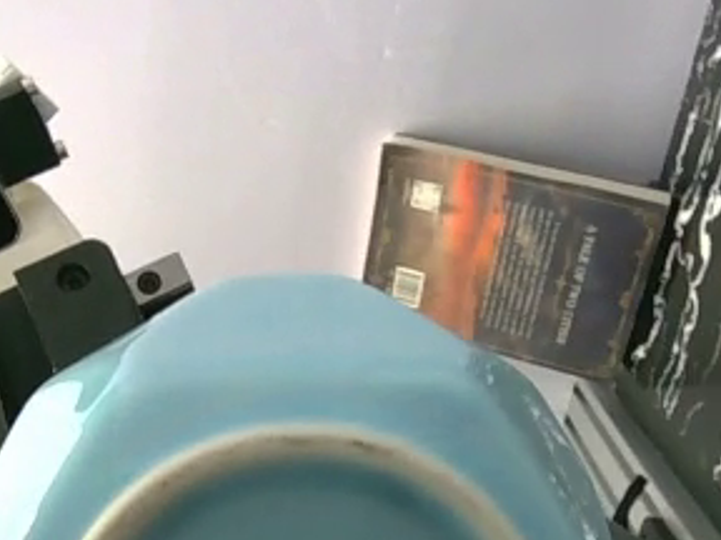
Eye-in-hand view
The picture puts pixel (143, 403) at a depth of 9.0 centimetres.
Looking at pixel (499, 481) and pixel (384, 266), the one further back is pixel (384, 266).
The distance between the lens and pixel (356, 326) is 11.1 centimetres.
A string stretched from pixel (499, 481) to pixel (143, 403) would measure 3.4 centimetres.
